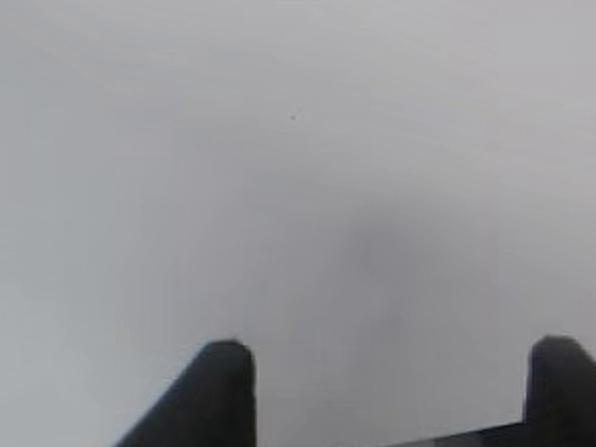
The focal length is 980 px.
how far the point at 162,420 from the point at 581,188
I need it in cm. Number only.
21.8
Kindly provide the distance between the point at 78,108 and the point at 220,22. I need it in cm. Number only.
4.6
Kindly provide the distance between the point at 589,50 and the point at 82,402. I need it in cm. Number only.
18.3
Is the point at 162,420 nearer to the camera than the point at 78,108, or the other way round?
point at 162,420
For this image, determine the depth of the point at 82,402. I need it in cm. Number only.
30.6
